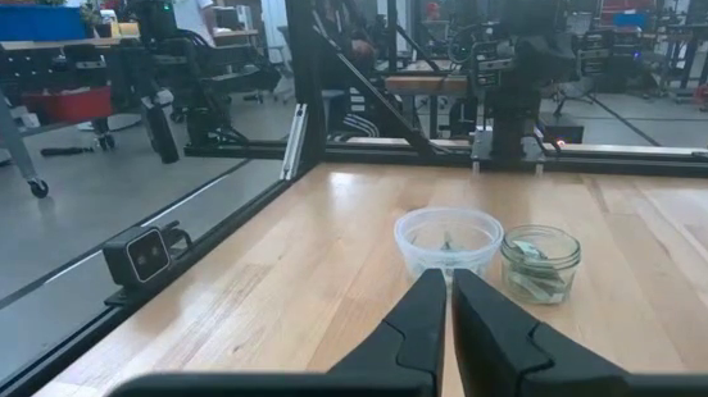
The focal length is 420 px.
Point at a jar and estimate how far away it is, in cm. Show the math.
Pixel: (540, 250)
Endpoints: (503, 265), (577, 265)
Apparent size = 577 − 503 = 74 px
Physical size ≈ 6.4 cm
Depth = focal length × physical size / apparent size = 420 × 6.4 / 74 = 36.3 cm
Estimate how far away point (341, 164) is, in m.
0.774
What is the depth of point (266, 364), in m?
0.316
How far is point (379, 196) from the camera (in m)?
0.627
